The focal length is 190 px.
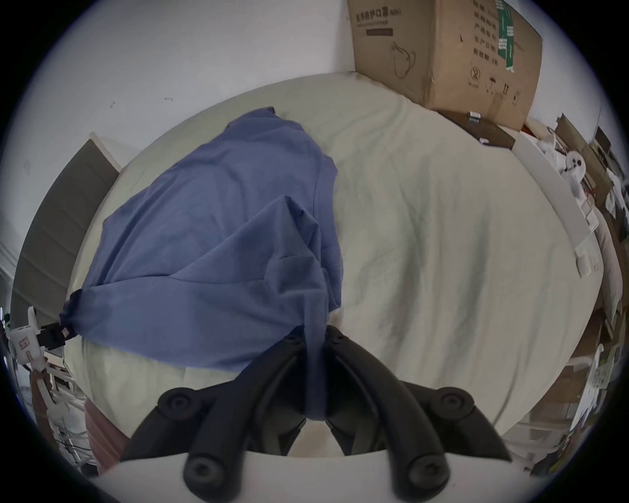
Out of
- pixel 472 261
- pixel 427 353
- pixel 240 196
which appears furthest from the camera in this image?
pixel 240 196

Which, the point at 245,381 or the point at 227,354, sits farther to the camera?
the point at 227,354

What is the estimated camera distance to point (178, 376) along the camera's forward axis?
0.14m

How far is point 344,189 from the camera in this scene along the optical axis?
0.684ft

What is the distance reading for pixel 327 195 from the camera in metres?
0.20

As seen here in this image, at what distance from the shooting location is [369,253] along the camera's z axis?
16.8 centimetres

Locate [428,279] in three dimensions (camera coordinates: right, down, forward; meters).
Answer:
(0.104, 0.025, 0.147)

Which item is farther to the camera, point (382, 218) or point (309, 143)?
point (309, 143)

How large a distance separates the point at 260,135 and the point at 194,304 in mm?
285

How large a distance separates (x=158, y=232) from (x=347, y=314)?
0.946 feet

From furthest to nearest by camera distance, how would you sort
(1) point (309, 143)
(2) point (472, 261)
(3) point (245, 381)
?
(1) point (309, 143) > (2) point (472, 261) > (3) point (245, 381)

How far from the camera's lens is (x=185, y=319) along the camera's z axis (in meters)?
0.15

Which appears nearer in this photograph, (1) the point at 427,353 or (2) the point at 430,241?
(1) the point at 427,353

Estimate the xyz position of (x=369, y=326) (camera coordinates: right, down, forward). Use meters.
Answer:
(0.045, 0.061, 0.139)

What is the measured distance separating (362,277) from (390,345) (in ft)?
0.21

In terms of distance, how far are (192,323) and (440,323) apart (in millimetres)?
227

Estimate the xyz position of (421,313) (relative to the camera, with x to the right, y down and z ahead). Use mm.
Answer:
(91, 52, 135)

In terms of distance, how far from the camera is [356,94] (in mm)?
377

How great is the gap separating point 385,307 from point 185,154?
53.2cm

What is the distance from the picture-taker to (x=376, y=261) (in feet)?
0.54

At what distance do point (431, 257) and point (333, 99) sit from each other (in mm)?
453

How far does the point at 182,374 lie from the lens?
5.26 inches

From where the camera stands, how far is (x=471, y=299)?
13.0cm
